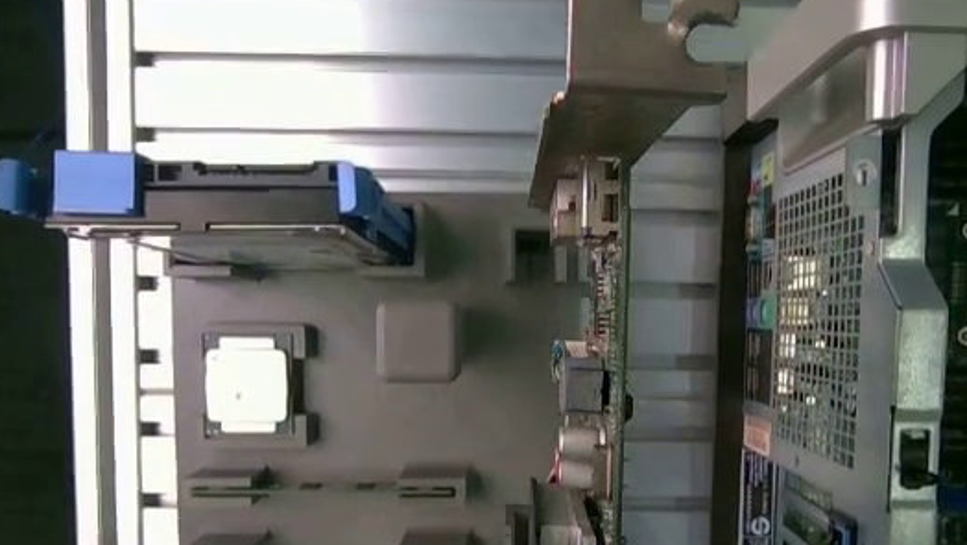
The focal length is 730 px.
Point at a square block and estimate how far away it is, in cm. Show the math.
Location: (417, 337)
Edges: (377, 340), (458, 340)
Size in the image = 458 − 377 = 81 px
Physical size ≈ 2.8 cm
Distance = focal length × physical size / size in the image = 730 × 2.8 / 81 = 25.2 cm
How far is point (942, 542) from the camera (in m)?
0.395
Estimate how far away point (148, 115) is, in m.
0.393
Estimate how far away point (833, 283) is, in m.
0.285
